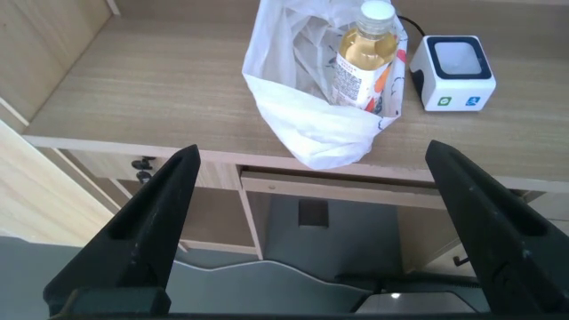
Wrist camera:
the bagged bottle at [360, 53] or pixel [332, 241] nearer camera	the bagged bottle at [360, 53]
pixel [30, 244] or pixel [540, 196] nearer camera	pixel [540, 196]
pixel [406, 208] or pixel [527, 34] nearer camera	pixel [527, 34]
